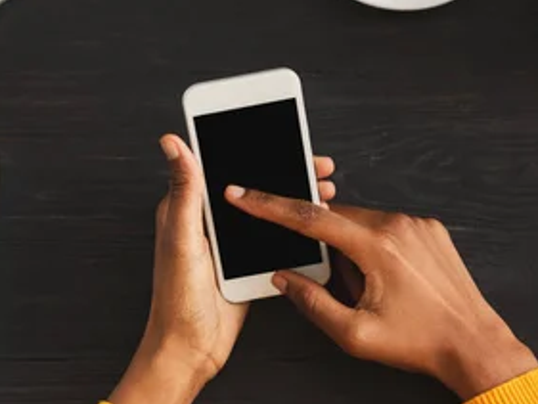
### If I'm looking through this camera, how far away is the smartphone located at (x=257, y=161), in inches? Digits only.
36.3

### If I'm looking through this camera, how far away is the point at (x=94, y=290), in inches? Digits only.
37.7

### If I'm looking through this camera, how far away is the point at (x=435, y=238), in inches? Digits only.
36.9

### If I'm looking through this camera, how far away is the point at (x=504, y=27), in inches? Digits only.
38.3

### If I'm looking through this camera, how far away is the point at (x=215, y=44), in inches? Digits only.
38.3

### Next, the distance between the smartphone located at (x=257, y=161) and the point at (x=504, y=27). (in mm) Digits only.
180

